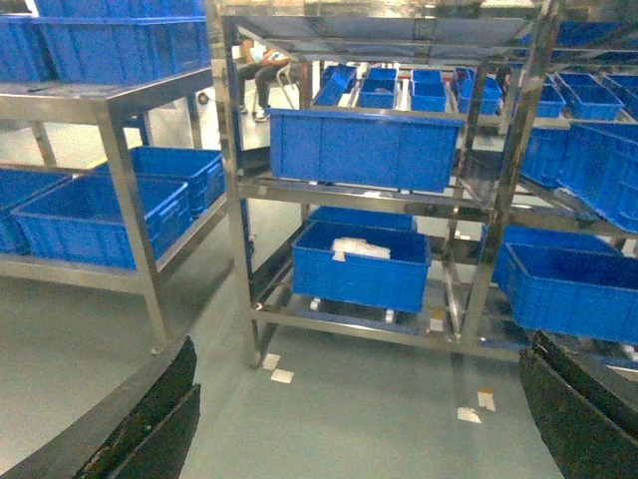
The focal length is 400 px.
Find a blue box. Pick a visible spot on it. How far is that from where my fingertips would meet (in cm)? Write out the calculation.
Where the fingertips would meet: pixel (363, 340), depth: about 10.0 cm
Blue box: pixel (360, 279), depth: about 123.7 cm
Ahead = object depth - fingertip depth = 123.7 - 10.0 = 113.7 cm
Right of the fingertips: about 8.8 cm
Down from the fingertips: about 7.0 cm
Total distance = sqrt(ahead^2 + right^2 + down^2) = sqrt(113.7^2 + 8.8^2 + 7.0^2) = 114.3 cm
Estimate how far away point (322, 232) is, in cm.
150.7
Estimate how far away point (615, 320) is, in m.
1.131
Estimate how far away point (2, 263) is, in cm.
126.2
